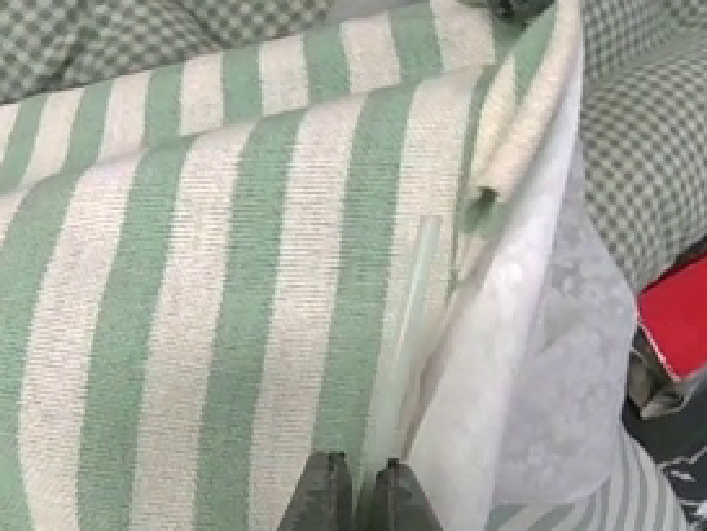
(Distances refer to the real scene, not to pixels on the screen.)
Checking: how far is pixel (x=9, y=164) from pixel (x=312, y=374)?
Approximately 8.6 cm

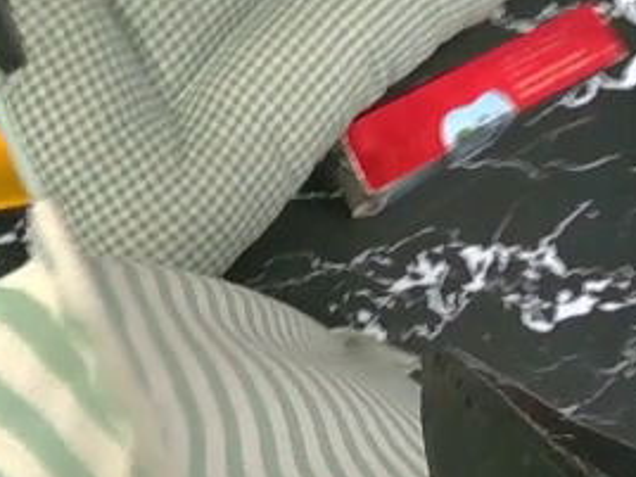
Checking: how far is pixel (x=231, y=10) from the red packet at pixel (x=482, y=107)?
Approximately 16.5 cm

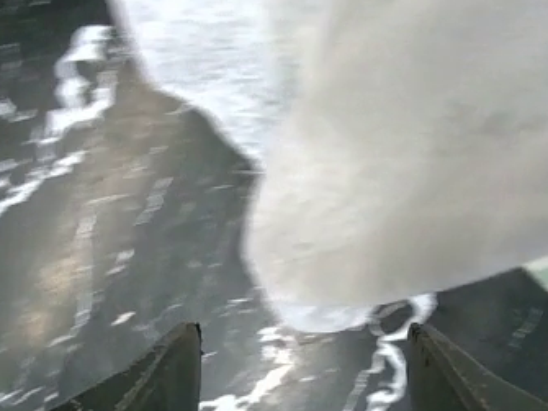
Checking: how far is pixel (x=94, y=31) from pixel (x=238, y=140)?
Approximately 8.0 cm

